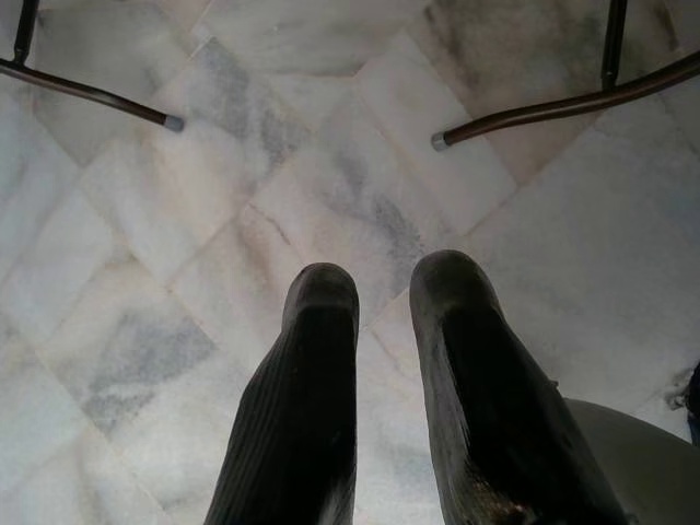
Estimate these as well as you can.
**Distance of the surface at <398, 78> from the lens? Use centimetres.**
66.3 centimetres

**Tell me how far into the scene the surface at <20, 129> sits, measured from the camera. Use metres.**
0.816 metres

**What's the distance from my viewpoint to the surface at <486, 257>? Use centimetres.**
62.1 centimetres

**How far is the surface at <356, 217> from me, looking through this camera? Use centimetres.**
66.1 centimetres

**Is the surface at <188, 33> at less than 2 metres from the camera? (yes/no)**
yes

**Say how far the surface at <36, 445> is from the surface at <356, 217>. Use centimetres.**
65.7 centimetres

